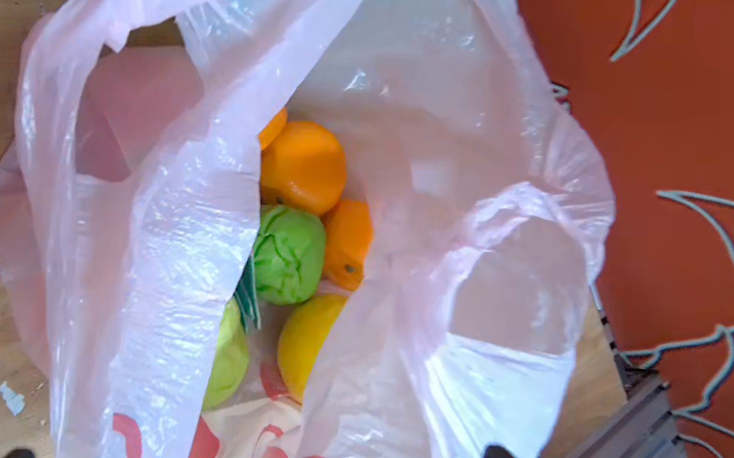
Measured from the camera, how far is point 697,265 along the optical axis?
697 millimetres

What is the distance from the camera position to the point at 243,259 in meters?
0.230

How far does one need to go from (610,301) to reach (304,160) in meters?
0.555

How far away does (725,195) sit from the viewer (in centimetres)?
66.1

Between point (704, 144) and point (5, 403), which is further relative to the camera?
point (704, 144)

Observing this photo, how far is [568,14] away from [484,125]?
0.476 meters

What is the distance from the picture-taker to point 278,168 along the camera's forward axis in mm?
364

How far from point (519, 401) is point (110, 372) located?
17.7 centimetres

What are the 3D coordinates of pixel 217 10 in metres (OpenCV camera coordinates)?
(-0.068, -0.094, 0.213)

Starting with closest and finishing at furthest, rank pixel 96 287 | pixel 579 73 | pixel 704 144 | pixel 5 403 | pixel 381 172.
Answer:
pixel 96 287 < pixel 5 403 < pixel 381 172 < pixel 704 144 < pixel 579 73

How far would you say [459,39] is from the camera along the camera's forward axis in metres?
0.330

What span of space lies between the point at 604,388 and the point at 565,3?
45.2 centimetres

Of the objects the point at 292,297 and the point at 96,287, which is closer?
the point at 96,287

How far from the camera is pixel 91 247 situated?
191mm

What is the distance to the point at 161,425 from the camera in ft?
0.672

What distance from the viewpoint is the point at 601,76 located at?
0.712 meters

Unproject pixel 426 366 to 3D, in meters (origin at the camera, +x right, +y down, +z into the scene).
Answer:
(0.022, 0.055, 0.233)

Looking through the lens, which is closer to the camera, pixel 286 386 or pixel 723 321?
pixel 286 386

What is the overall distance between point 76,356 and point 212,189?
87 mm

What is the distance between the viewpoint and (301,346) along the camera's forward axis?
34.7 centimetres

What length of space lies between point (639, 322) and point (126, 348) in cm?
71.8

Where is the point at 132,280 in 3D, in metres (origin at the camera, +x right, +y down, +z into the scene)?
(-0.096, 0.020, 0.190)

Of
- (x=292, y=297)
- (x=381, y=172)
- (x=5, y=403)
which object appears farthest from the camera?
(x=381, y=172)
